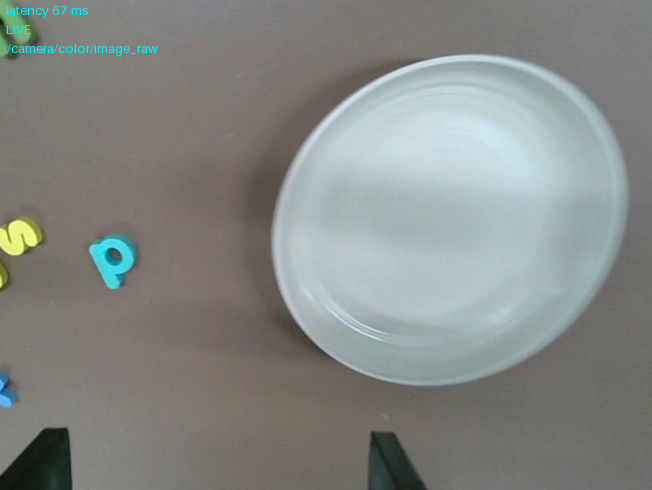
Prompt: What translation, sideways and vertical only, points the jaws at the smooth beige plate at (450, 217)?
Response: Move the gripper 12.9 cm to the right and 6.7 cm up.

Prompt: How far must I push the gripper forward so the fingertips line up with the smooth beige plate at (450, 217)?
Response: 15.1 cm in the pointing direction.

